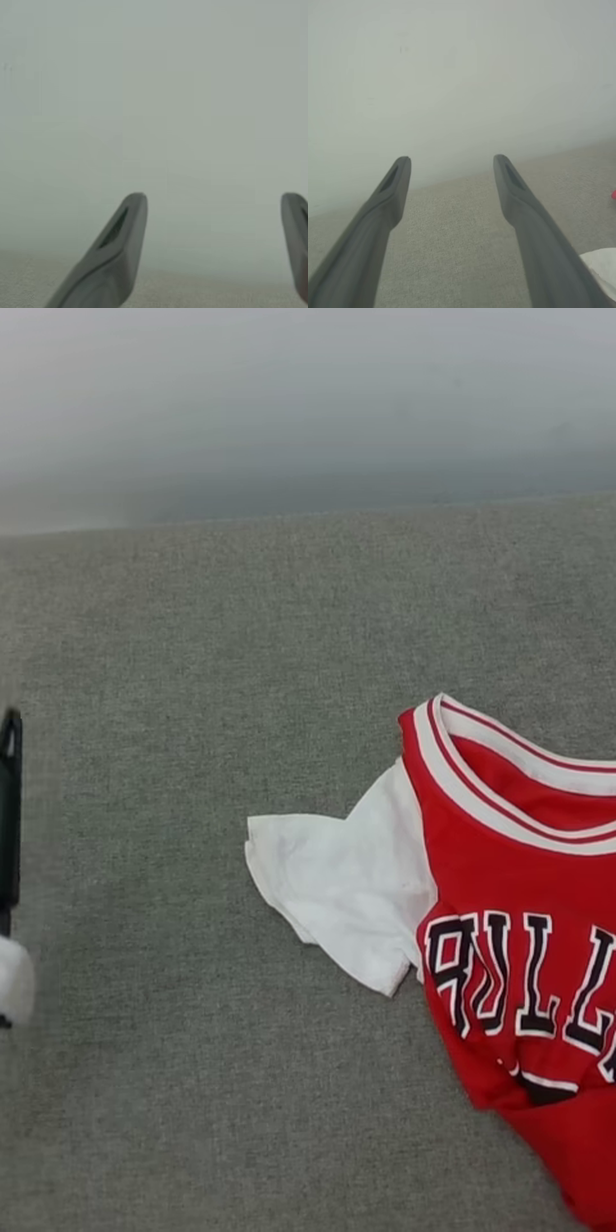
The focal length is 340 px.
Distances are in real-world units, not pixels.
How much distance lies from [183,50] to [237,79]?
0.100 metres

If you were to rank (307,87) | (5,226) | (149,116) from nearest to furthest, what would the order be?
(307,87)
(149,116)
(5,226)

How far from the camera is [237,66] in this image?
1.778 feet

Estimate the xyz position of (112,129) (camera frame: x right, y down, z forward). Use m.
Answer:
(-0.072, -0.042, 0.623)

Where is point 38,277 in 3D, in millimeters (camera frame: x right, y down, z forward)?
(-143, 155, 435)

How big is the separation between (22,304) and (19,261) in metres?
0.113

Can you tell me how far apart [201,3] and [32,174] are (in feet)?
1.433

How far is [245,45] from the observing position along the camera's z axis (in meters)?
0.532

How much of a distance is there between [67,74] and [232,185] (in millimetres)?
345

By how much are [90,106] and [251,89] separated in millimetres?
281

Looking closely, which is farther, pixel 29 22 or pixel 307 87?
pixel 29 22

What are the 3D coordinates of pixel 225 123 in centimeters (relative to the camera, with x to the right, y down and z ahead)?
(12.0, -5.2, 56.5)

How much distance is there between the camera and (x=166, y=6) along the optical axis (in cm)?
55.4

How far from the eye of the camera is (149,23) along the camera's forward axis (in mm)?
567

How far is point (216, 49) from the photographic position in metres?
0.546

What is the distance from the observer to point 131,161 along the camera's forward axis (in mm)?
626

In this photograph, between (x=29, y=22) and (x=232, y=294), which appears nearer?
(x=232, y=294)

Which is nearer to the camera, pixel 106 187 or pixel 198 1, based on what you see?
pixel 198 1

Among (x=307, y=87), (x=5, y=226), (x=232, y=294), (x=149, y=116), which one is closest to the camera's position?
(x=232, y=294)

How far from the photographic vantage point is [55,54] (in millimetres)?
621

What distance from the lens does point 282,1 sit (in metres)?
0.505

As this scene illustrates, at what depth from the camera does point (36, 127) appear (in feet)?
2.171

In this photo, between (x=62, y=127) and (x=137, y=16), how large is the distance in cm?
23.6
